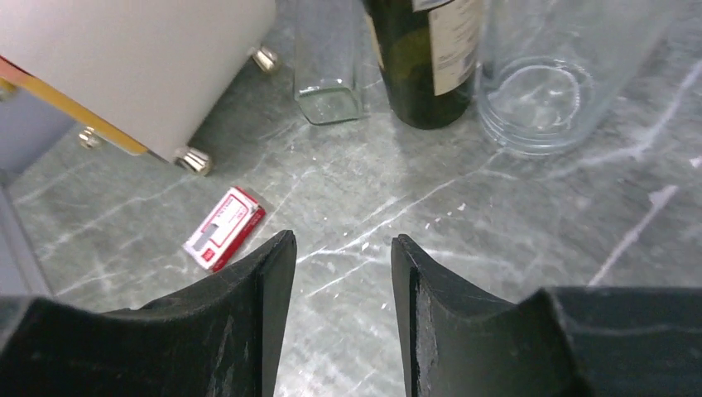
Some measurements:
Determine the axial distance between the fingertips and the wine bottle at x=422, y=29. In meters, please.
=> 0.124 meters.
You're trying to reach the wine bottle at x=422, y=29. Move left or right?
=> Right.
